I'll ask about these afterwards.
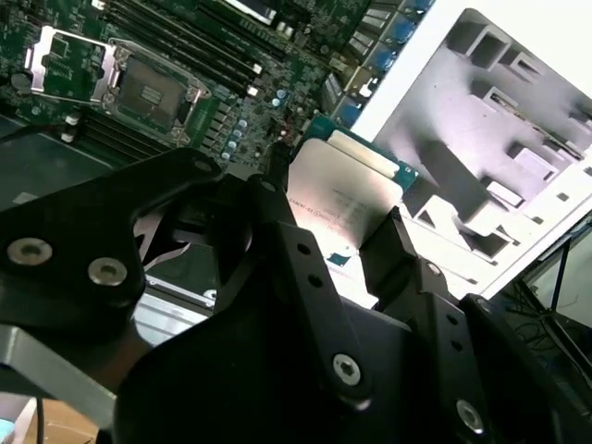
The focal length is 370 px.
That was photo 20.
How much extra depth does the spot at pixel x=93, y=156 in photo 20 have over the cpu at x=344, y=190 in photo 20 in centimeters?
Approximately 23.9 cm
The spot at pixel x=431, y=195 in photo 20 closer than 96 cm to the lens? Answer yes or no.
Yes
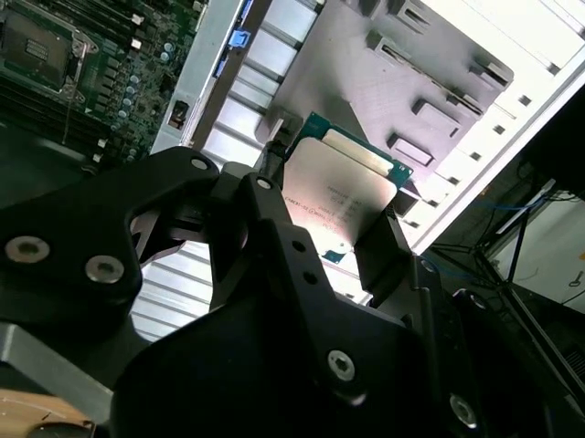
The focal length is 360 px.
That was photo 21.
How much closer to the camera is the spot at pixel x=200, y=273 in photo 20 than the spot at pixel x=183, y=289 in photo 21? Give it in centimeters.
26.2 cm
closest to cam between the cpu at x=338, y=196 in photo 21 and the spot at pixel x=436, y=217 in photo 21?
The cpu at x=338, y=196 in photo 21
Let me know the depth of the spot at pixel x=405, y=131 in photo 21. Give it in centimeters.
Approximately 42.1 cm
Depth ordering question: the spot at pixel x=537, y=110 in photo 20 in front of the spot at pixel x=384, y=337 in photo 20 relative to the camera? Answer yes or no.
No
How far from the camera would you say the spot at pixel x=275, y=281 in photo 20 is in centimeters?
Approximately 8.5 cm
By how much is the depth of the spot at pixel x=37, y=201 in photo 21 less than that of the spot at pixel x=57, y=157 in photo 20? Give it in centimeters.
29.5 cm
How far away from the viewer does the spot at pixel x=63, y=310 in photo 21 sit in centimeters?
Approximately 6.1 cm
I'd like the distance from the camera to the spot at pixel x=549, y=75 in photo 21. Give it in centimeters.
Approximately 39.9 cm
